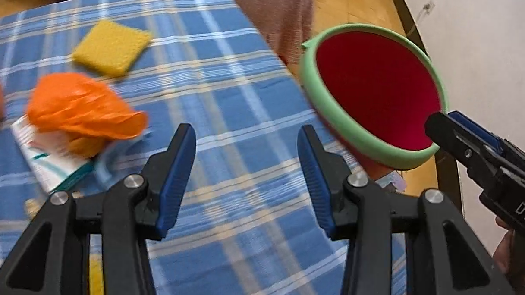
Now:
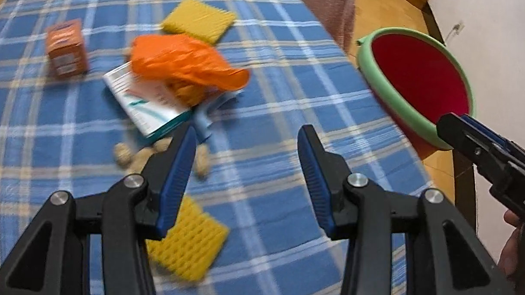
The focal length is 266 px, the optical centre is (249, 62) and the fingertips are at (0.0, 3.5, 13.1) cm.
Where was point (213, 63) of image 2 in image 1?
[106, 108]
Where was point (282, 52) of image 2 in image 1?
[203, 74]
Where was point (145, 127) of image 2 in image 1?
[47, 183]
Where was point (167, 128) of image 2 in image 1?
[69, 182]
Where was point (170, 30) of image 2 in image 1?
[80, 62]
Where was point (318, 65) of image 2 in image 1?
[247, 85]
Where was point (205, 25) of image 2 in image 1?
[115, 52]
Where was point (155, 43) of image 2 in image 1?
[53, 86]
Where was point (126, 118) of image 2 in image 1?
[33, 172]
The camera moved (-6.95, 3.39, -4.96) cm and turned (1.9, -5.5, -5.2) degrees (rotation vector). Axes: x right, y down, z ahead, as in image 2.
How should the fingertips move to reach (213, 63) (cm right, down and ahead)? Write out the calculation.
Same point in image 1: (106, 108)
Lens distortion: too large to triangulate
Depth ≈ 25.4 cm
Right of the camera = (x - centre x) · depth / focal length = (213 - 249) · 25.4 / 266 = -3.4 cm
Down from the camera = (y - centre y) · depth / focal length = (63 - 62) · 25.4 / 266 = 0.1 cm
From the fingertips = (right, down, depth) - fingertips = (-3.4, 0.1, 25.4) - (0.0, 3.5, 13.1) = (-3.4, -3.4, 12.3) cm
Between the fingers? no
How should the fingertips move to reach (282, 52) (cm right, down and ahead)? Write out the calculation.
Same point in image 1: (203, 74)
Lens distortion: small
Without the rotation = (203, 74) rotated by (-1.9, 5.5, 5.2) degrees = (228, 80)
Parallax in x = 228 - 282 = -54 px
Pixels from centre = 228 - 249 = -21 px
Depth = (focal length · move right - pixels from centre · move ahead) / parallax = (266 · (-6.95) - (-21) · (-4.96)) / (-54) = (-1848.7 - 104.16) / (-54) = -1952.86 / (-54) = 36.2 cm
Right of the camera = (x - centre x) · depth / focal length = (282 - 249) · 36.2 / 266 = 4.5 cm
Down from the camera = (y - centre y) · depth / focal length = (52 - 62) · 36.2 / 266 = -1.4 cm
From the fingertips = (right, down, depth) - fingertips = (4.5, -1.4, 36.2) - (0.0, 3.5, 13.1) = (4.5, -4.9, 23.1) cm
Between the fingers? no
